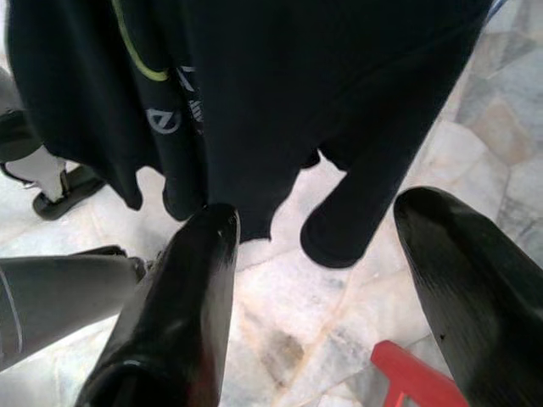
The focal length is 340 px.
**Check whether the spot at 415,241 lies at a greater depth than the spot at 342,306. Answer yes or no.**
No

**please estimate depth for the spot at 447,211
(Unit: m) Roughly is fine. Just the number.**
0.08

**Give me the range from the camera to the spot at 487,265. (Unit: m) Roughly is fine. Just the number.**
0.06

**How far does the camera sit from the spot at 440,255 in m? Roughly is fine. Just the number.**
0.08

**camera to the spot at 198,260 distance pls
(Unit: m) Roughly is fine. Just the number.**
0.07

